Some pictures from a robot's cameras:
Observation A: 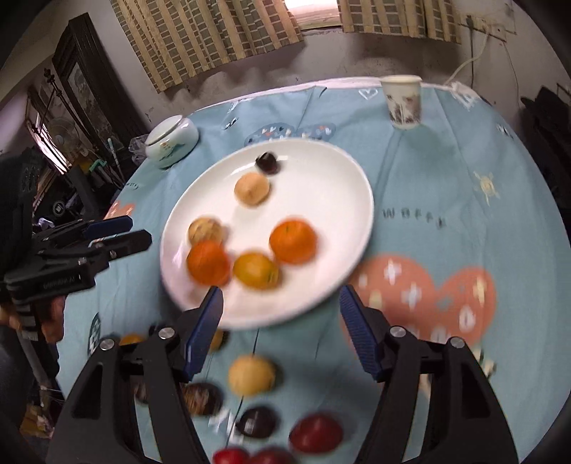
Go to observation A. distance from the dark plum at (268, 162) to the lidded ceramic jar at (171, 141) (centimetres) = 26.7
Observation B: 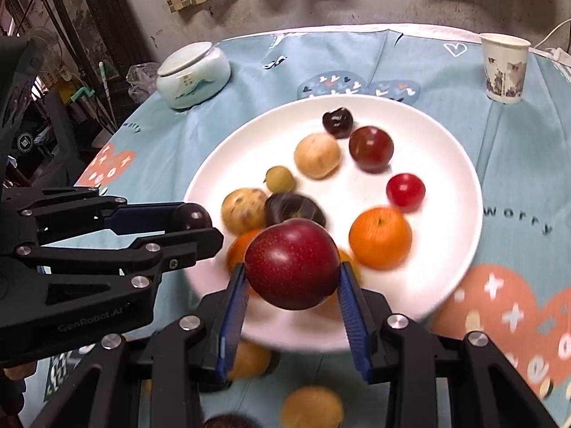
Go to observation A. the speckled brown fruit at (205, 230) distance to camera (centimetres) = 22.9
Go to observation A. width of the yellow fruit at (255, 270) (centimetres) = 4.3
